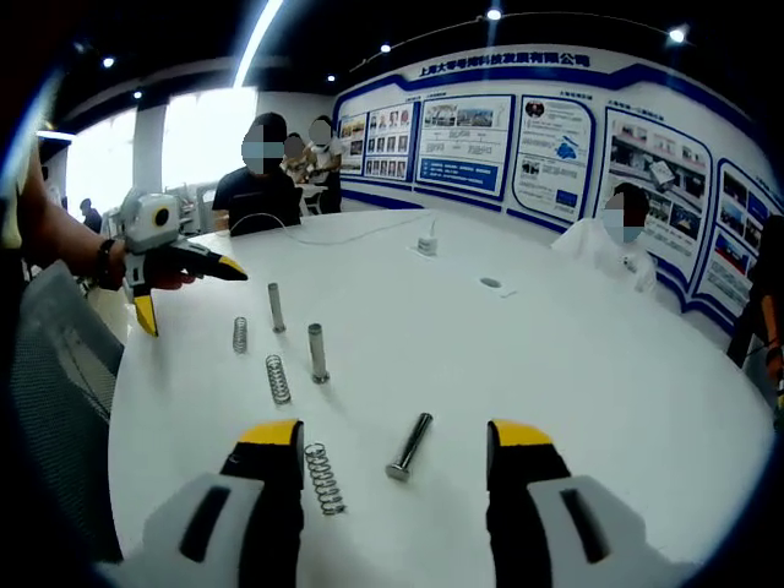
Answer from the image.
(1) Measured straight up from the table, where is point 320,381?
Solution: Approx. 0 millimetres.
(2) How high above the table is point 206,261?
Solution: Approx. 73 millimetres.
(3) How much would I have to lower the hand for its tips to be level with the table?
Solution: Approx. 63 millimetres.
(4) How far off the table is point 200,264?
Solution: Approx. 70 millimetres.
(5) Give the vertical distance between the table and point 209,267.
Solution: Approx. 65 millimetres.
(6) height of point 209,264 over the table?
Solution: Approx. 68 millimetres.
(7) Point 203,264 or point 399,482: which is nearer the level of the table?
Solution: Point 399,482.
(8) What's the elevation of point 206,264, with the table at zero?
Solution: Approx. 69 millimetres.
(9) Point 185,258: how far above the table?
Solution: Approx. 81 millimetres.
